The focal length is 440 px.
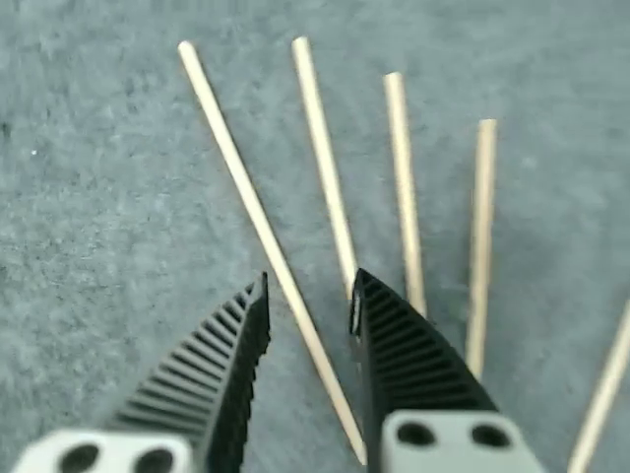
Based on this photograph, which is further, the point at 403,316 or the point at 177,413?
the point at 403,316

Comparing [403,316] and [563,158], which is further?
[563,158]

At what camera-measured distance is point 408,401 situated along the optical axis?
0.08 m

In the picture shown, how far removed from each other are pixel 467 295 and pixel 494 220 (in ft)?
0.11

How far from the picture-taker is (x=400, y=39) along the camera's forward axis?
186mm

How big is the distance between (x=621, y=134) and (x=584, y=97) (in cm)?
2.4

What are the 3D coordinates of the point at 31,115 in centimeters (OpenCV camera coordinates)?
(-11.0, -4.8, 17.4)

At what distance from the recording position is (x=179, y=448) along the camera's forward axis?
0.229ft

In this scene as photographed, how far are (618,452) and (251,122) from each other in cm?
22.1

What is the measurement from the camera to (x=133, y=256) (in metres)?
0.18

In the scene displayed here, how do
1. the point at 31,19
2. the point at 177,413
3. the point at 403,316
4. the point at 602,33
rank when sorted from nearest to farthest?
1. the point at 177,413
2. the point at 403,316
3. the point at 31,19
4. the point at 602,33

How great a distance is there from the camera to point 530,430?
197 millimetres

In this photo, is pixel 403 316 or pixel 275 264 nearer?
pixel 403 316

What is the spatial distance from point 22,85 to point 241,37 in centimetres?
8.7

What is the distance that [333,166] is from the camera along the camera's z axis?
0.607 feet

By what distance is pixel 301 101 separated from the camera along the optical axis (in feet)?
0.60

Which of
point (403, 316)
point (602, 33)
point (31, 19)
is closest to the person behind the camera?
point (403, 316)

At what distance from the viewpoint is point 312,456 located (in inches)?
7.46

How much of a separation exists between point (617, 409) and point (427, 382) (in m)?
0.17

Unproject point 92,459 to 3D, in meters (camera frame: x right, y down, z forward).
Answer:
(-0.035, 0.035, 0.071)

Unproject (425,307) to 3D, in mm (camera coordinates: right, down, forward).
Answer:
(48, 30, 191)

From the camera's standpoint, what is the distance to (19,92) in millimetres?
173

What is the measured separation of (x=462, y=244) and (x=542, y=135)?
59 mm
